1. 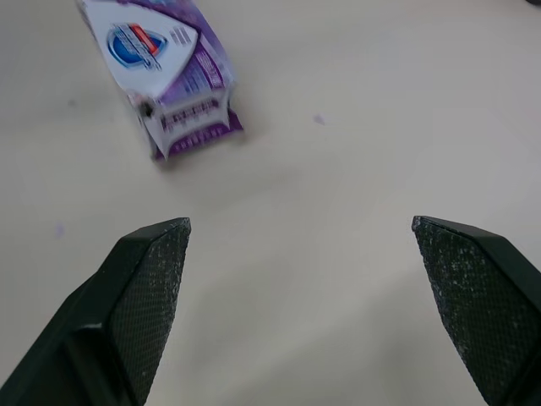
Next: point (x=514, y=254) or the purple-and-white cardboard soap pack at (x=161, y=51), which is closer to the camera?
point (x=514, y=254)

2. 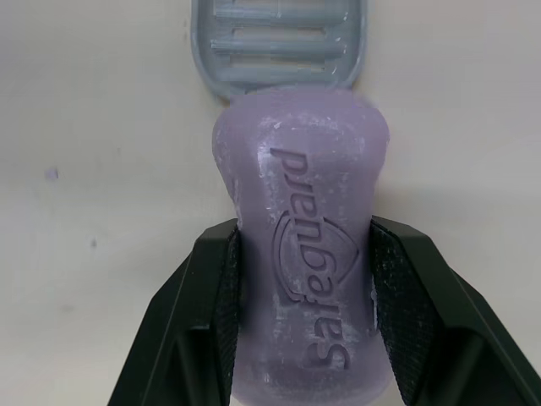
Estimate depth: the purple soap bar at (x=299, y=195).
roughly 8.0cm

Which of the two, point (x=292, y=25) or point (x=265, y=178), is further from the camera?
point (x=292, y=25)

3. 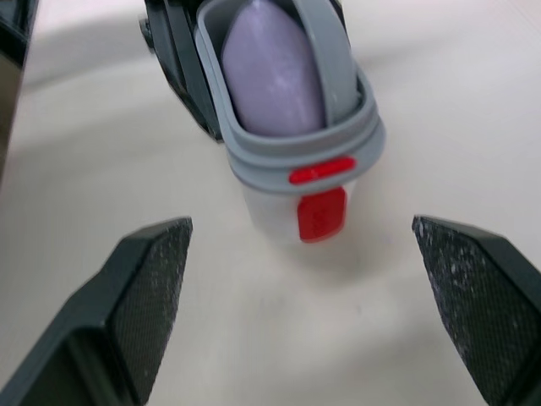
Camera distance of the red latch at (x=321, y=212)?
roughly 11.9cm

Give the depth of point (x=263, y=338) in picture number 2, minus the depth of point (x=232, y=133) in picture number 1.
-10.4cm

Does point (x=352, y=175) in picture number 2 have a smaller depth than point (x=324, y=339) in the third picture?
yes

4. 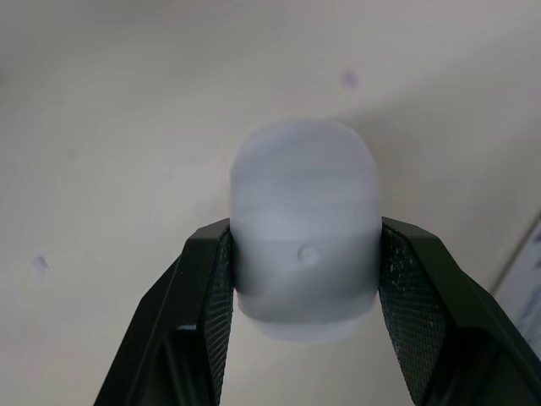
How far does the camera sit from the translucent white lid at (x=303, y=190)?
roughly 7.9cm

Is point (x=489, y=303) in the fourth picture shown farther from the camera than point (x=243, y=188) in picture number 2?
no

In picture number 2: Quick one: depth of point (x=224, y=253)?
roughly 7.2cm

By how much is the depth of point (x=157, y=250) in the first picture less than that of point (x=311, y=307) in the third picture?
6.7cm

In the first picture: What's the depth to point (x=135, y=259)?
roughly 6.8cm

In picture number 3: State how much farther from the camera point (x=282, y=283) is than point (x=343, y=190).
roughly 3.4cm

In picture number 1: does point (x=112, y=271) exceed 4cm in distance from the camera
yes

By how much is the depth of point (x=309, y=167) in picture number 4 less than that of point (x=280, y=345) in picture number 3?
5.3cm

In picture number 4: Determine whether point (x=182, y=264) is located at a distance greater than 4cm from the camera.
yes

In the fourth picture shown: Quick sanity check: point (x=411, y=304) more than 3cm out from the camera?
yes

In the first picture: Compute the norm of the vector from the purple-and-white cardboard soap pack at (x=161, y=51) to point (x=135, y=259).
roughly 13.4cm

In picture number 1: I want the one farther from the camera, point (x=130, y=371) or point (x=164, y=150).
point (x=164, y=150)

